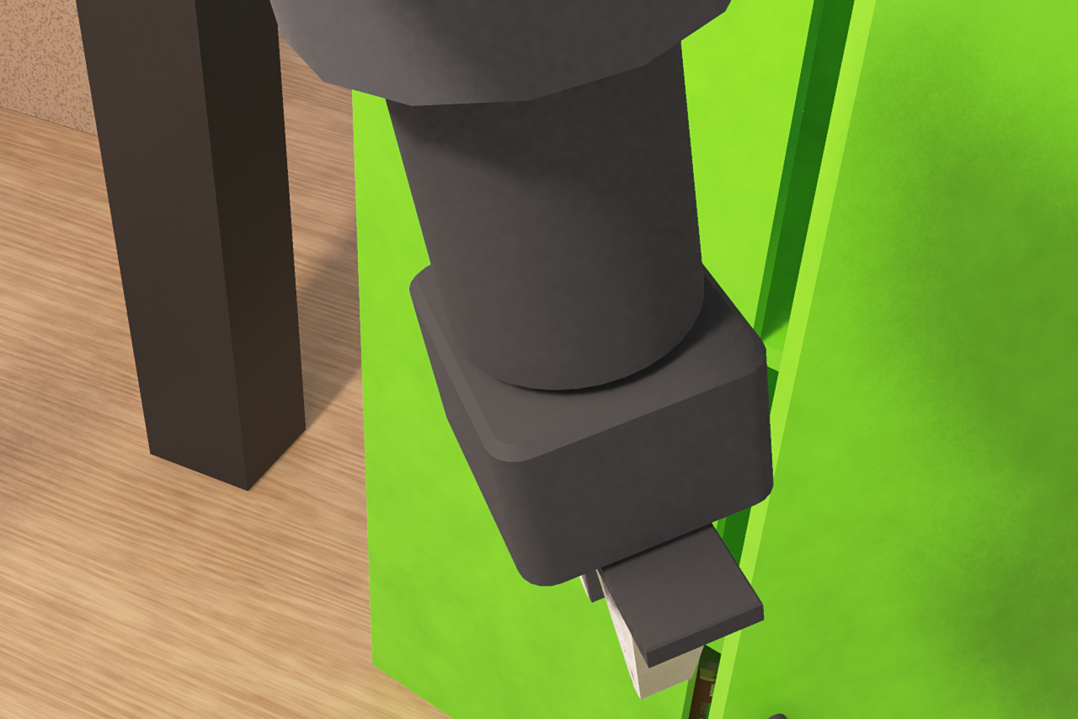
**If I'm looking through this camera, how far away is point column 656, row 708?**
It's 113.7 cm away.

**Which is farther from the spot the photo was taken from, point column 703, row 257 or point column 488, row 262?**
Probably point column 703, row 257.

**For this image, determine the depth of point column 312, row 480.**
That's 162.0 cm.

**Now determine: point column 602, row 20 or point column 490, row 689, which is farther from the camera?**
Looks like point column 490, row 689.

